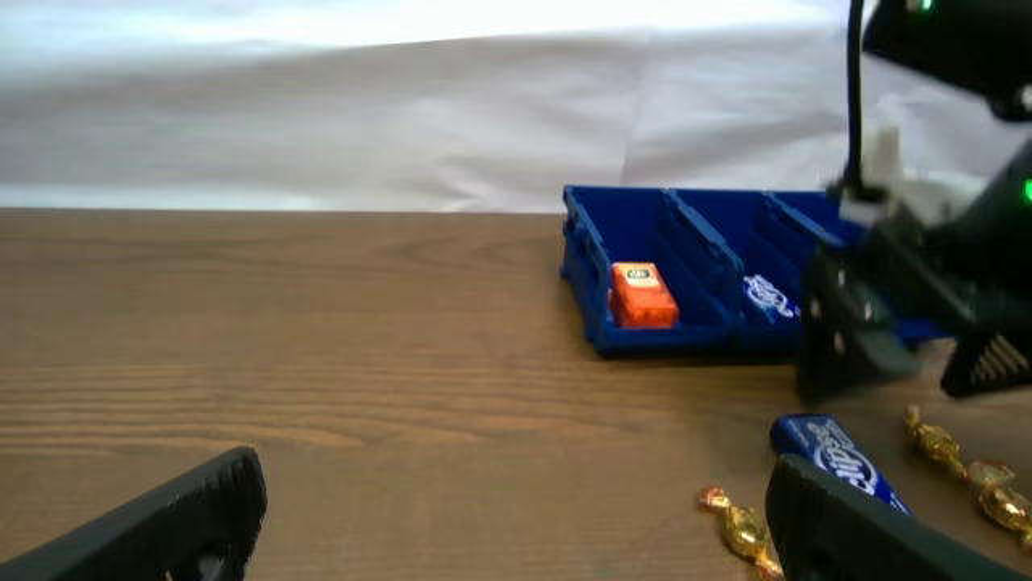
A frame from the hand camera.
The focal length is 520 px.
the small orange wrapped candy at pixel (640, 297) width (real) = 1.9 inches.
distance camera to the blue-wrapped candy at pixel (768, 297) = 17.2 inches.
